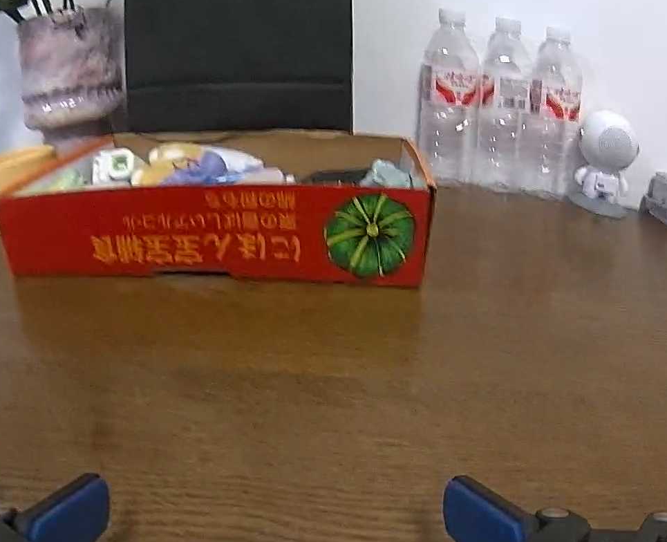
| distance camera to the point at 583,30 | 56.8 centimeters |
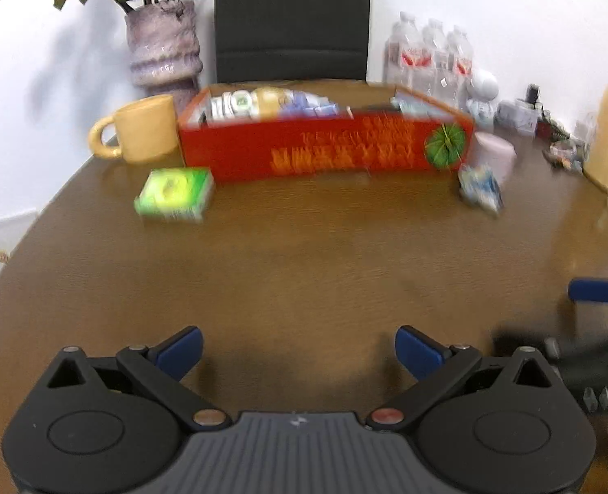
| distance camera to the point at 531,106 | 58.7 centimeters |
